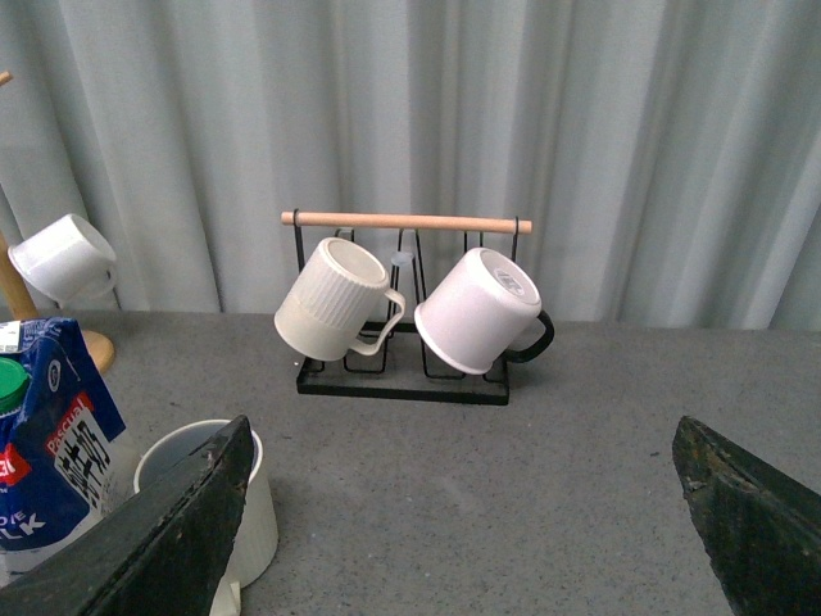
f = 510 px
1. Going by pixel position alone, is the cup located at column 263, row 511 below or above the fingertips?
Below.
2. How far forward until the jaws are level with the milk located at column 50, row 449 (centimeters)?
11.2 cm.
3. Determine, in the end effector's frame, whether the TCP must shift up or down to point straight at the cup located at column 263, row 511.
Down.
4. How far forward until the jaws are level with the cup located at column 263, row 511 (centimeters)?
16.4 cm.
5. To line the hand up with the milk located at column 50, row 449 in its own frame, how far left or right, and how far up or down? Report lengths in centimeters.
19.2 cm left and 11.9 cm down.
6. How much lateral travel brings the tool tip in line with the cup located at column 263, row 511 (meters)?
0.112 m left.
